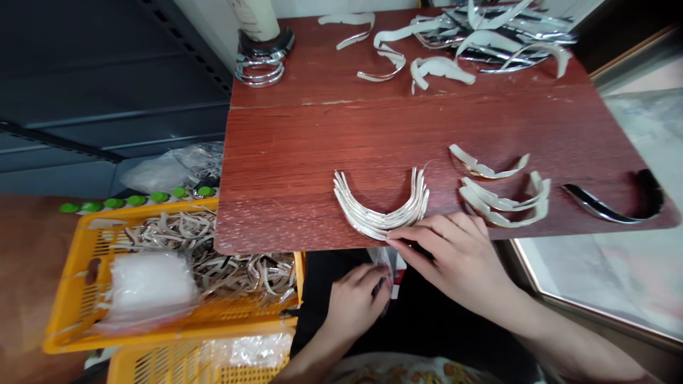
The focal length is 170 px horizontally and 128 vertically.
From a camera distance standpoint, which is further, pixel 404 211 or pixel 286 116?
pixel 286 116

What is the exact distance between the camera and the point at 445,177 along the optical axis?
22.9cm

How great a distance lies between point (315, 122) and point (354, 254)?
346 mm

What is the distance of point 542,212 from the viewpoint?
0.650 ft

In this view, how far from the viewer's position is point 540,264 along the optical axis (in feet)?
2.21

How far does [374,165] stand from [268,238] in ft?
0.60

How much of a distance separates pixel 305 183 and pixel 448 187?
0.629ft

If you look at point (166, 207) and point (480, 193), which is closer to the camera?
point (480, 193)

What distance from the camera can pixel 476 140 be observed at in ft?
0.79

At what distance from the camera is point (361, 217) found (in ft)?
0.66

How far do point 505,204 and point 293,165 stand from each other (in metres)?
0.27

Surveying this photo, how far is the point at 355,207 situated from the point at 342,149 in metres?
0.12

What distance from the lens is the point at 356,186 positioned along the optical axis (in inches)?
8.94

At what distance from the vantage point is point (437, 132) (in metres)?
0.25

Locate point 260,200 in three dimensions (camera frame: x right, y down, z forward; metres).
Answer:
(-0.108, 0.015, 0.222)

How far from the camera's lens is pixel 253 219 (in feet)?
0.69

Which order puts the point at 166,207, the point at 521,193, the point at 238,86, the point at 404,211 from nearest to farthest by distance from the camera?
the point at 404,211 → the point at 521,193 → the point at 238,86 → the point at 166,207

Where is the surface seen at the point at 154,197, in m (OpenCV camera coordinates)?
(-0.612, 0.023, 0.545)

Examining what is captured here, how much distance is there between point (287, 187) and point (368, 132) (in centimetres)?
15.8

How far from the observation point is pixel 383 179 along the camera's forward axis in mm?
228

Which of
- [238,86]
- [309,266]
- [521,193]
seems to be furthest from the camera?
[309,266]

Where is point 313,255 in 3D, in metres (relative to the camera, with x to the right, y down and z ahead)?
(-0.067, 0.190, 0.382)

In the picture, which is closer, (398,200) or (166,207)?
(398,200)
